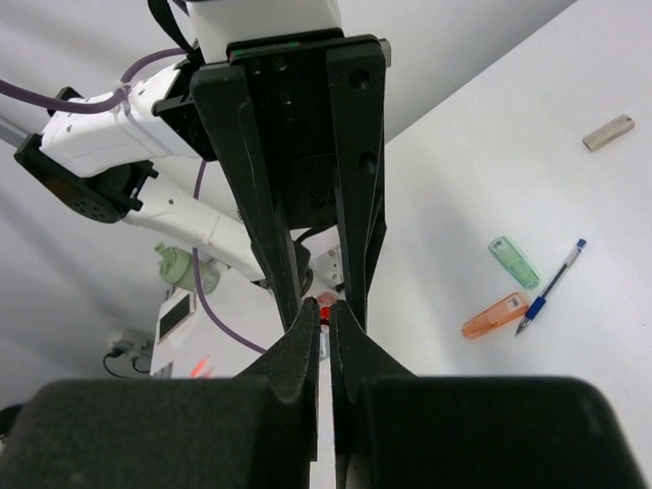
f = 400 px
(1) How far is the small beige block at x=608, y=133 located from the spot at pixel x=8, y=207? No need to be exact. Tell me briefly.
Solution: roughly 1135 mm
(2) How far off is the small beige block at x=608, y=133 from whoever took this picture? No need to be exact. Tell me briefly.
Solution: Approximately 502 mm.
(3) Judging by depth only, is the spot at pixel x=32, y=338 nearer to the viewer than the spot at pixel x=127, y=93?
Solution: No.
